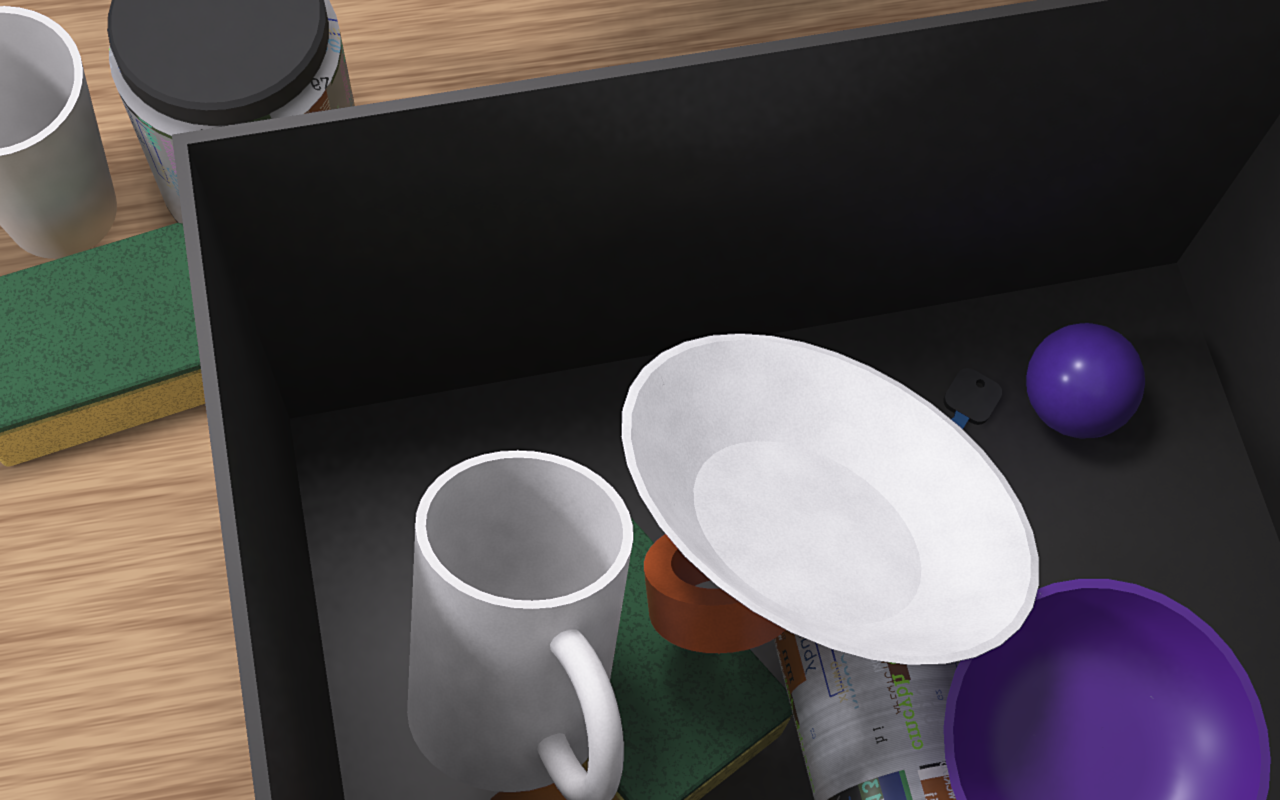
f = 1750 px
**Report the depth value at the plate at (830, 499). Reply in plain English.**
In this image, the depth of the plate at (830, 499) is roughly 23.0 in.

**Which one is less deep in the scene, the ball at (1085, 380) or the mug at (519, 652)? Reply in plain English.**
Depth-wise, of the ball at (1085, 380) and the mug at (519, 652), the nearer is the mug.

**From the camera, how far is the spot at pixel (1003, 575)? Reply in plain English.**
In camera coordinates, the spot at pixel (1003, 575) has a depth of 22.2 in.

**Between the cup at (62, 159) and the spot at pixel (494, 137), which is nearer the lens? Reply in plain English.**
The spot at pixel (494, 137) and the cup at (62, 159) differ in depth, and the closer of them is the spot at pixel (494, 137).

